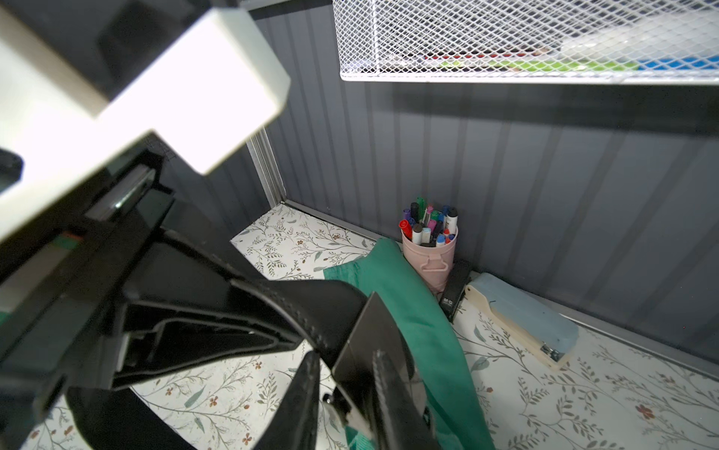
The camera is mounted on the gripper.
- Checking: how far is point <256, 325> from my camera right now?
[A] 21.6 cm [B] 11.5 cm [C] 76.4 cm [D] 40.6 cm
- B
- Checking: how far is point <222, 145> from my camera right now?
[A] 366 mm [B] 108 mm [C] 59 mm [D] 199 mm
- C
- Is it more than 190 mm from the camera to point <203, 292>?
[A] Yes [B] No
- B
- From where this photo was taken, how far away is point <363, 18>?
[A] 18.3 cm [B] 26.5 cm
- B
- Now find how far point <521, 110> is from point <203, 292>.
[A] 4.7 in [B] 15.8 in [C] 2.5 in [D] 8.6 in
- B
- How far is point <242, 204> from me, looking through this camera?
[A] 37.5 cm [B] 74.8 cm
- B
